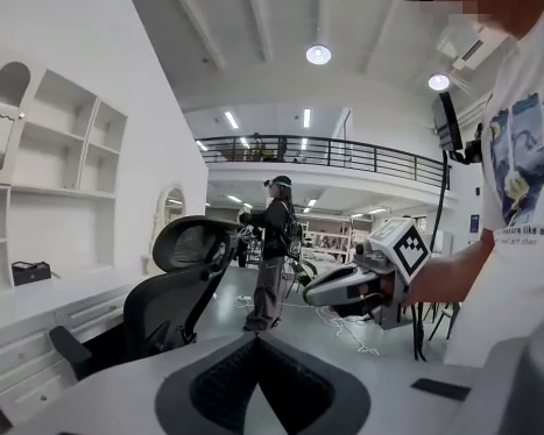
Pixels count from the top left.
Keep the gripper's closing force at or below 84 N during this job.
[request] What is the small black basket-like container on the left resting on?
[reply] The white counter, below the shelves
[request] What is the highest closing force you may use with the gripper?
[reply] 84 N
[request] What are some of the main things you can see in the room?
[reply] Office chair, shelves, desk, people, railing, ceiling lights
[request] Need depth of the chair at pixel (174, 287) from the camera.
[reply] 0.37 metres
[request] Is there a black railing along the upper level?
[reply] Yes, a black railing runs along the upper level.
[request] Which is nearer to us in this shot, point (374, 120) or point (386, 322)?
[reply] point (386, 322)
